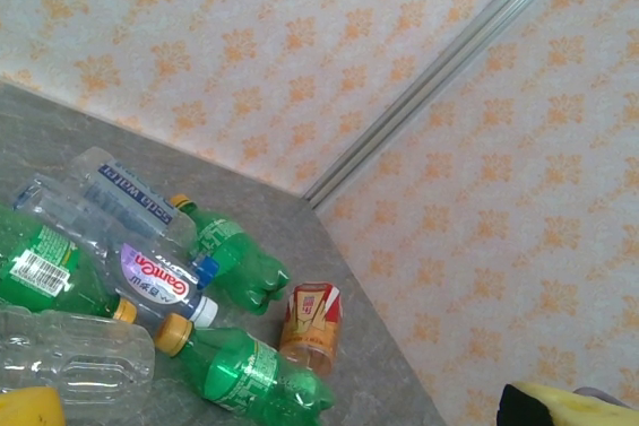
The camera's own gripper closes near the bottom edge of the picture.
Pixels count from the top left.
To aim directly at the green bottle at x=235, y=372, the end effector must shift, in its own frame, down.
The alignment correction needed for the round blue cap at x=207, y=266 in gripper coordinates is 67 mm left and 131 mm down.
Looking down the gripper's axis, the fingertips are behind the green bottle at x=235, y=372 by 192 mm.
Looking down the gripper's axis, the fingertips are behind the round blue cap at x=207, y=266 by 302 mm.
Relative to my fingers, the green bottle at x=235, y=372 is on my left.
